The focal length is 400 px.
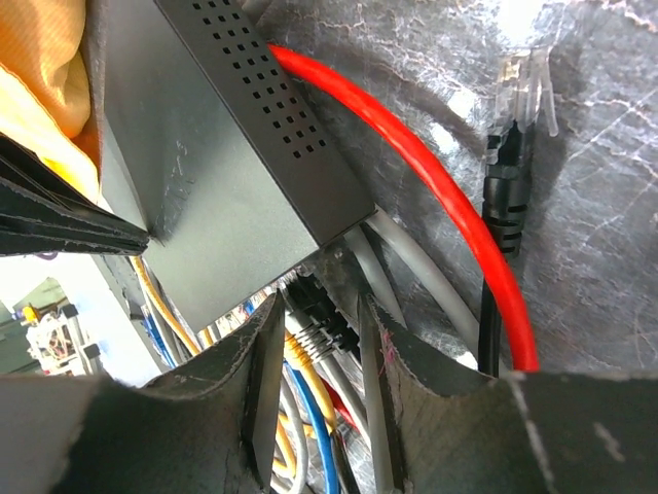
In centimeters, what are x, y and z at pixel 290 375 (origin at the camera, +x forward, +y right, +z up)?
(19.8, -1.8, -6.3)

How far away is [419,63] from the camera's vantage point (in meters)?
0.104

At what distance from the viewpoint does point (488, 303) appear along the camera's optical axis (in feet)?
0.335

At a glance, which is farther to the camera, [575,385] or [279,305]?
[279,305]

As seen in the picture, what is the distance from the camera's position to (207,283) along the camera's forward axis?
175mm

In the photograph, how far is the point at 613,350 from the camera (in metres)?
0.094

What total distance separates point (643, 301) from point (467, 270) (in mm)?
41

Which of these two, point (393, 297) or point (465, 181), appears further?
point (393, 297)

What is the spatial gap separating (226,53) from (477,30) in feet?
0.220

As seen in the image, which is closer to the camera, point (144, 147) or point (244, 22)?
point (244, 22)

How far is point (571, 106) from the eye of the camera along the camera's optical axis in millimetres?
83

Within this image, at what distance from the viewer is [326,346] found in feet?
0.516

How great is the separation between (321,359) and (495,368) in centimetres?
7.4

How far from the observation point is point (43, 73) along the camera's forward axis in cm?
24.0

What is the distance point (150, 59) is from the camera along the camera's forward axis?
122mm

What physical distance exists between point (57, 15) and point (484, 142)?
24.9 centimetres

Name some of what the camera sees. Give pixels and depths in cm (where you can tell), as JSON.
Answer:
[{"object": "loose clear-tipped black cable", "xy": [514, 82]}, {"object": "switch", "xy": [206, 185], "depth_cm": 13.4}, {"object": "dark plug", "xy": [332, 311], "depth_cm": 15.6}, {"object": "red cable", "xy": [434, 172]}]

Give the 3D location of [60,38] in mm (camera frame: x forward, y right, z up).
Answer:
(232, -155, 122)
